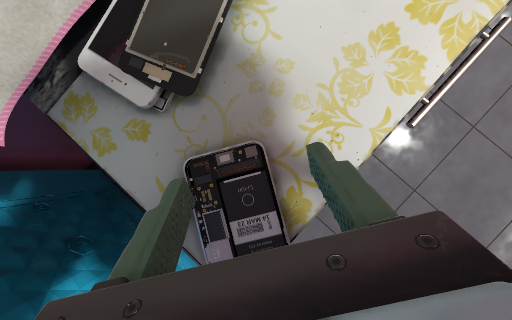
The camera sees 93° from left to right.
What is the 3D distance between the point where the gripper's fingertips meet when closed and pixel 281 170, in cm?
4.7

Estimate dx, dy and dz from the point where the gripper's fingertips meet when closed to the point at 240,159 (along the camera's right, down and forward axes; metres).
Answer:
(-0.007, -0.009, 0.039)

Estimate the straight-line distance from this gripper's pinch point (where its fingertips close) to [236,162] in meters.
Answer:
0.041

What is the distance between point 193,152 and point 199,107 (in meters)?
0.037

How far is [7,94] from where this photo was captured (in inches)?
6.54

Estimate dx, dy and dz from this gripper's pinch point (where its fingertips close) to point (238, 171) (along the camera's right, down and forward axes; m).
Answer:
(-0.009, 0.000, 0.038)

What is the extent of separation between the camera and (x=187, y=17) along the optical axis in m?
0.186

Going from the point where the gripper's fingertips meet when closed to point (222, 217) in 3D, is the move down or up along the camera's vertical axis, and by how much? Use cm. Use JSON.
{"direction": "down", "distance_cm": 3.6}

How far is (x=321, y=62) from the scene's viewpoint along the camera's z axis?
19.2 cm

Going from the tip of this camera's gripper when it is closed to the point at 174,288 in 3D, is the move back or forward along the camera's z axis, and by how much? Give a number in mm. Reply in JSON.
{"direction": "back", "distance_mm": 91}

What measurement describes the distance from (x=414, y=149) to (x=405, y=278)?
3.172ft

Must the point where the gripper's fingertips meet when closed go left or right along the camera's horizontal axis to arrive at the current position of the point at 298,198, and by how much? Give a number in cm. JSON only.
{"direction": "right", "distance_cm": 3.8}

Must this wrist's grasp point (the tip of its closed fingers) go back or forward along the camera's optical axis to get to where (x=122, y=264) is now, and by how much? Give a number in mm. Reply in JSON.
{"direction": "back", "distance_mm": 60}

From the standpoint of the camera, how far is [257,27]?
19.7cm

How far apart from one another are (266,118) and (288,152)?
3.2 centimetres

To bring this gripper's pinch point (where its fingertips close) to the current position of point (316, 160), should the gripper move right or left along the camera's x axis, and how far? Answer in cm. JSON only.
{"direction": "right", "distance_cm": 3.6}

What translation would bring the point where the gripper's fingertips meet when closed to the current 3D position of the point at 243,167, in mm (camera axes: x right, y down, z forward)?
(-5, -3, 37)

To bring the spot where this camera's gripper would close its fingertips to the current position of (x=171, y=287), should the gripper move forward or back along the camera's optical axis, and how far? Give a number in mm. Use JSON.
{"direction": "back", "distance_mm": 91}

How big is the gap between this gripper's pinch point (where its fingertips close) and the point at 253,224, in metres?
0.054

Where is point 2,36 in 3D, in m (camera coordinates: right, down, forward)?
(-0.151, -0.074, 0.144)
